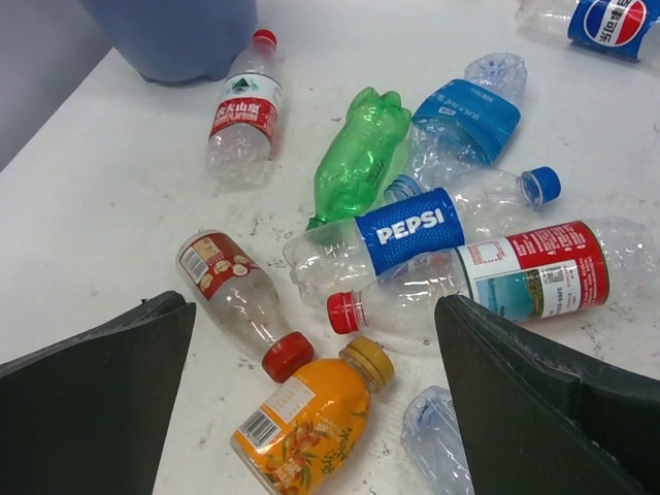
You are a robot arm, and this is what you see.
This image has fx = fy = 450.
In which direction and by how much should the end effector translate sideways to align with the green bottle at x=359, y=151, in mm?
38 millimetres to the right.
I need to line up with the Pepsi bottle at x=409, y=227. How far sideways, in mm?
72 millimetres to the right.
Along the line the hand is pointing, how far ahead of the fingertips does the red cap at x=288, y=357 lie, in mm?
70 millimetres.
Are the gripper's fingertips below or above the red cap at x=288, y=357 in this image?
Above.
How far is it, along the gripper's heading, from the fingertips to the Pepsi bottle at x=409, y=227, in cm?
15 centimetres.
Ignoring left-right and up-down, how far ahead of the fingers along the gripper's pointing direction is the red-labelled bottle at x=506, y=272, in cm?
10 centimetres.
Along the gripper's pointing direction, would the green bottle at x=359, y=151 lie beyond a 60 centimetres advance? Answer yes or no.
No.
